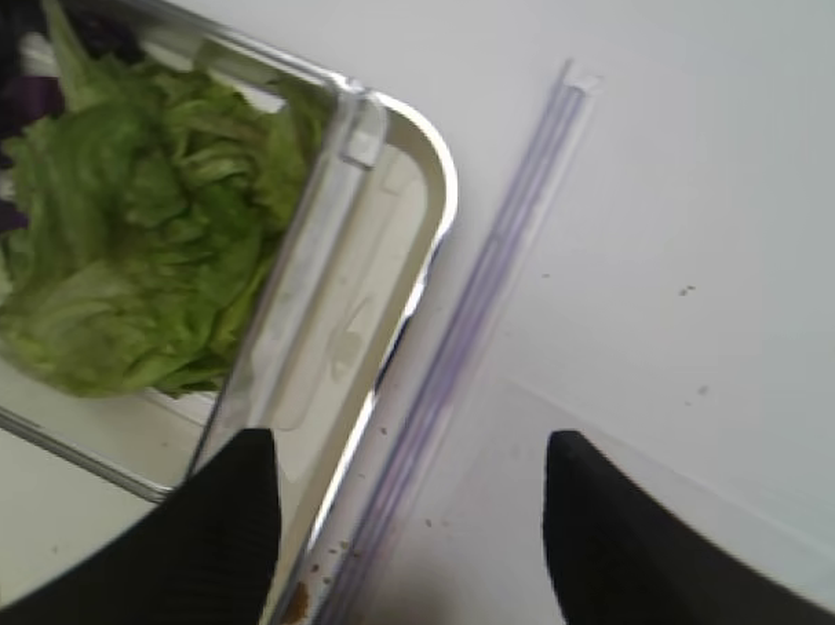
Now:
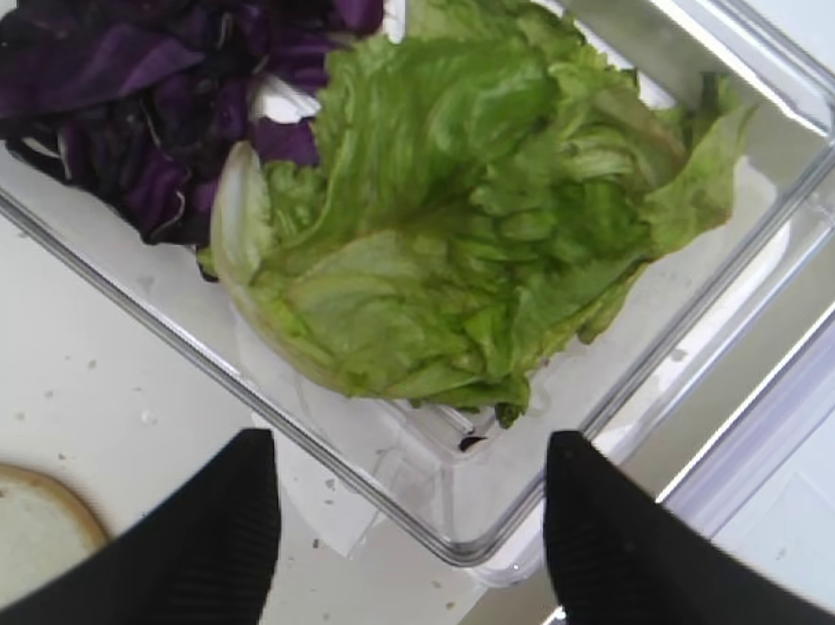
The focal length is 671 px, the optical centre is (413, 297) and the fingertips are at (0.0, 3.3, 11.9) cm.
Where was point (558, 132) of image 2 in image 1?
[173, 154]
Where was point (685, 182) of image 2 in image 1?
[273, 167]
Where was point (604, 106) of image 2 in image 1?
[198, 128]
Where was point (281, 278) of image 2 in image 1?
[20, 318]
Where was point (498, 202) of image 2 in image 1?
[149, 217]
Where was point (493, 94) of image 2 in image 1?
[113, 139]
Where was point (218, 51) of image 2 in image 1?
out of view
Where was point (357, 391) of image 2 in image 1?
[92, 392]
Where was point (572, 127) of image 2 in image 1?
[181, 148]
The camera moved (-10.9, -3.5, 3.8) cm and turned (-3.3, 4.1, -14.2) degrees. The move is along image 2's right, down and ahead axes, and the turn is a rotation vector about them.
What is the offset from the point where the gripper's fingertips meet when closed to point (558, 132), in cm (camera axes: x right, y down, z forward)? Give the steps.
In image 1: (173, 154)
Lens distortion: small
With the camera's turn undone = (173, 154) rotated by (3.3, -4.1, 14.2) degrees = (163, 46)
Parallax in x = 163 - 558 = -395 px
Pixels from centre = 163 - 413 = -250 px
Depth = (focal length * move right - pixels from centre * move ahead) / parallax = (671 * (-10.9) - (-250) * 3.8) / (-395) = (-7313.9 - (-950)) / (-395) = -6363.9 / (-395) = 16.1 cm
Right of the camera = (x - centre x) * depth / focal length = (558 - 413) * 16.1 / 671 = 3.5 cm
Down from the camera = (y - centre y) * depth / focal length = (132 - 297) * 16.1 / 671 = -4.0 cm
Offset = (right, down, depth) - fingertips = (3.5, -4.0, 16.1) - (0.0, 3.3, 11.9) = (3.5, -7.3, 4.2) cm
Would the fingertips close on that exact spot? no
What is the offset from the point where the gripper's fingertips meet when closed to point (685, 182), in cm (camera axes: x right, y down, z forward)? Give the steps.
In image 1: (273, 167)
Lens distortion: small
With the camera's turn undone = (273, 167) rotated by (3.3, -4.1, 14.2) degrees = (263, 87)
Parallax in x = 263 - 685 = -422 px
Pixels from centre = 263 - 413 = -150 px
Depth = (focal length * move right - pixels from centre * move ahead) / parallax = (671 * (-10.9) - (-150) * 3.8) / (-422) = (-7313.9 - (-570)) / (-422) = -6743.9 / (-422) = 16.0 cm
Right of the camera = (x - centre x) * depth / focal length = (685 - 413) * 16.0 / 671 = 6.5 cm
Down from the camera = (y - centre y) * depth / focal length = (182 - 297) * 16.0 / 671 = -2.7 cm
Offset = (right, down, depth) - fingertips = (6.5, -2.7, 16.0) - (0.0, 3.3, 11.9) = (6.5, -6.0, 4.1) cm
Would the fingertips close on that exact spot? no
